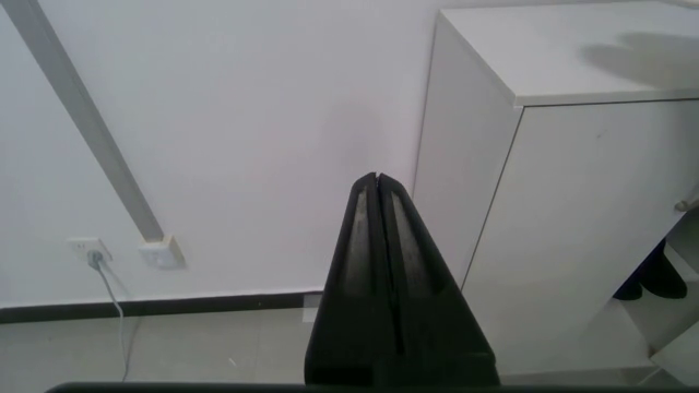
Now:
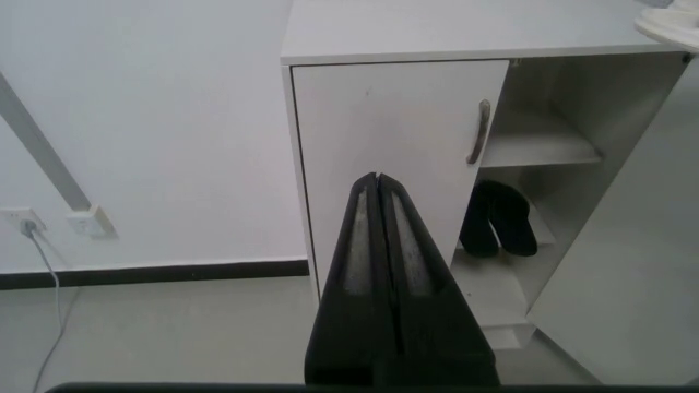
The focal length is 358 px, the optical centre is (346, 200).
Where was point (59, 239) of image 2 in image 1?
[125, 270]
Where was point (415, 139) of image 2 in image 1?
[631, 185]
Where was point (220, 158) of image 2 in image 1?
[315, 185]
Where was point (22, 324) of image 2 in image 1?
[84, 359]
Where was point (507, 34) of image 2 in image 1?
out of view
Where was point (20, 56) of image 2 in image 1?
[114, 78]
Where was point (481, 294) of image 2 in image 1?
[590, 328]
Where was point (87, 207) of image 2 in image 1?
[161, 238]
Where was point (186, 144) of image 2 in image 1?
[281, 171]
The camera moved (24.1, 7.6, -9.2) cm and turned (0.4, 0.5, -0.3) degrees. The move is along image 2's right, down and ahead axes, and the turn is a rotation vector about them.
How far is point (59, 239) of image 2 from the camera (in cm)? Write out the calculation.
In image 1: (125, 270)
Lens distortion: small
With the camera's turn undone = (125, 270) rotated by (-0.4, -0.5, 0.3) degrees = (120, 272)
Shift in x = 120 − 59 = 61 px
Pixels from centre = 120 − 346 = -226 px
Depth = (focal length × move right − pixels from centre × move ahead) ÷ shift = (358 × 24.1 − (-226) × (-9.2)) ÷ 61 = (8627.8 − 2079.2) ÷ 61 = 6548.6 ÷ 61 = 107.4 cm
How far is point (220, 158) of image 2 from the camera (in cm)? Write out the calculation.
In image 1: (315, 185)
Lens distortion: small
With the camera's turn undone = (315, 185) rotated by (-0.4, -0.5, 0.3) degrees = (312, 187)
Shift in x = 312 − 220 = 92 px
Pixels from centre = 312 − 346 = -34 px
Depth = (focal length × move right − pixels from centre × move ahead) ÷ shift = (358 × 24.1 − (-34) × (-9.2)) ÷ 92 = (8627.8 − 312.8) ÷ 92 = 8315 ÷ 92 = 90.4 cm
